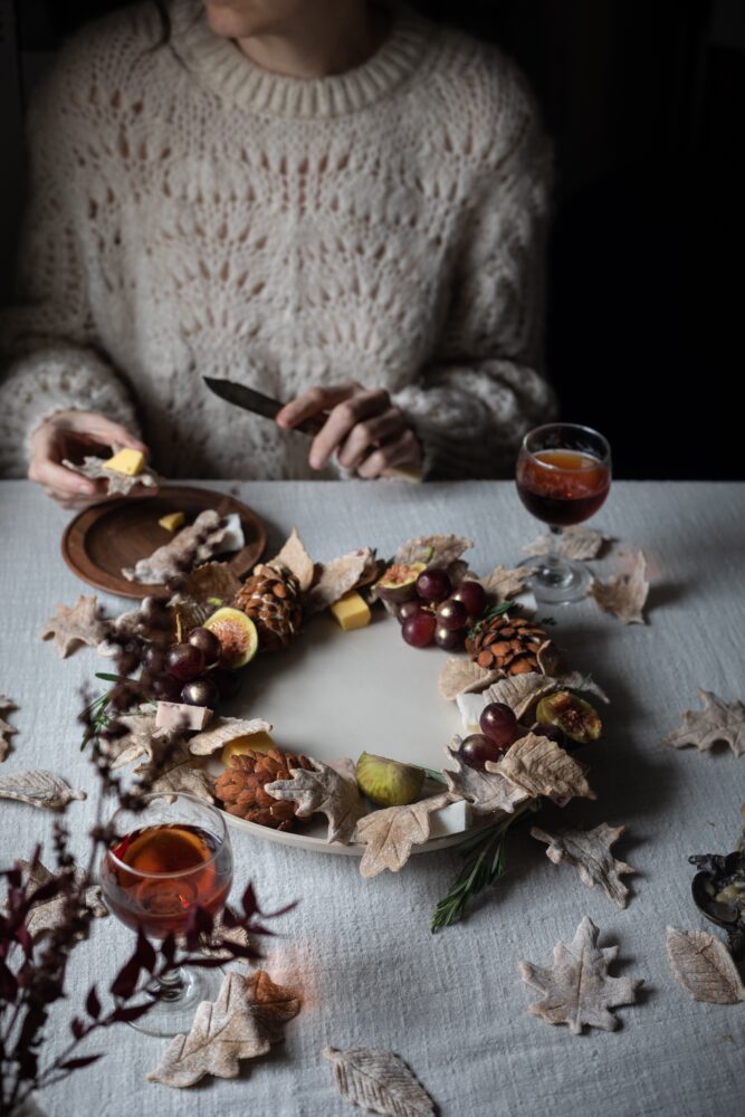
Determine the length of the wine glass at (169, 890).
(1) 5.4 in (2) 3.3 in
(1)
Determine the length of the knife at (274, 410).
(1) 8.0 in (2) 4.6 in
(1)
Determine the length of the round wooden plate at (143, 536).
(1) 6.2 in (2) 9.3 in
(1)
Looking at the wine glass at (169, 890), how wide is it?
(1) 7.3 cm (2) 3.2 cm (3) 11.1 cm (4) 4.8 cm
(1)
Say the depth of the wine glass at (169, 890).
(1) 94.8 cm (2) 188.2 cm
(1)
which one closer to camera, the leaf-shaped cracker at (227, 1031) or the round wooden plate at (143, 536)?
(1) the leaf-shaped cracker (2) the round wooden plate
(1)
